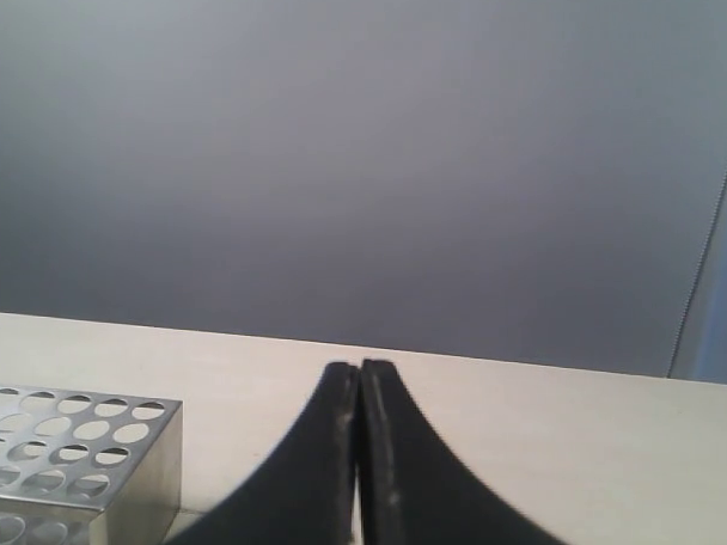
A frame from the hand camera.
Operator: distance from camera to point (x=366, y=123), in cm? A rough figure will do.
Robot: 86 centimetres
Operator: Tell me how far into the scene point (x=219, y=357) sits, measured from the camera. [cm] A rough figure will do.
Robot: 67 centimetres
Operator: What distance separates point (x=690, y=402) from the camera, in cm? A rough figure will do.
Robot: 62 centimetres
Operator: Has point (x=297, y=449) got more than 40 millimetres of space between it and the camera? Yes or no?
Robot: yes
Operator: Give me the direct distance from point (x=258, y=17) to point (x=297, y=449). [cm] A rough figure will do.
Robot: 85 centimetres
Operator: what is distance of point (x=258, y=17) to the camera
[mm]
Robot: 826 millimetres
